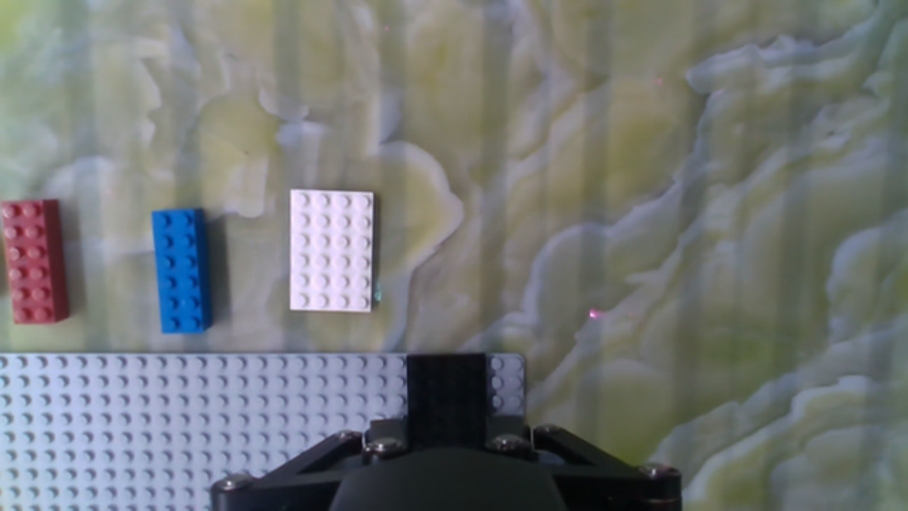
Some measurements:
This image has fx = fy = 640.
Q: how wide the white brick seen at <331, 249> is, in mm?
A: 33 mm
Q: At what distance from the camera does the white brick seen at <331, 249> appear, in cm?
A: 25.1 cm
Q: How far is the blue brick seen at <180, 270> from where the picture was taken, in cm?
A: 24.5 cm
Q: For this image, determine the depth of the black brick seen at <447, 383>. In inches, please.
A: 9.9 in
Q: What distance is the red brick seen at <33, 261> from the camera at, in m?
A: 0.245 m
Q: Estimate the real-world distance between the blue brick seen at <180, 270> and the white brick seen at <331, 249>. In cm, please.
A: 5.7 cm
